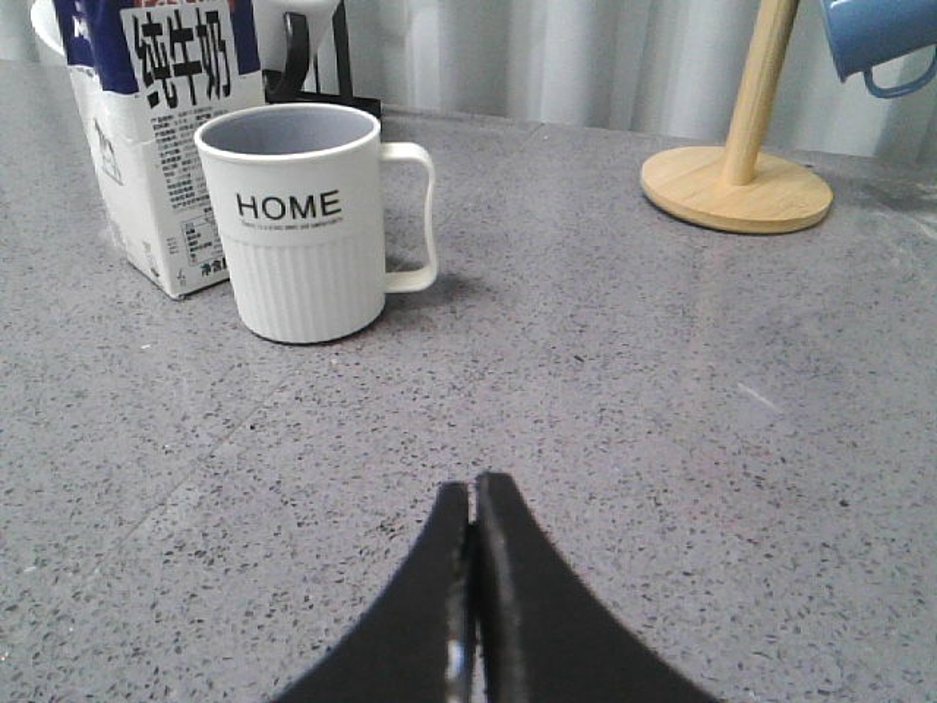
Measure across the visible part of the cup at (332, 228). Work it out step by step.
Actual span ≈ 11.5 cm
Opposite edges: (301, 102), (358, 328)
Apparent span = √((358 - 301)² + (328 - 102)²) = 233 px
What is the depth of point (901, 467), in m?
0.290
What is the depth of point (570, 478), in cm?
28.3
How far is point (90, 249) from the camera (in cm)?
44.0
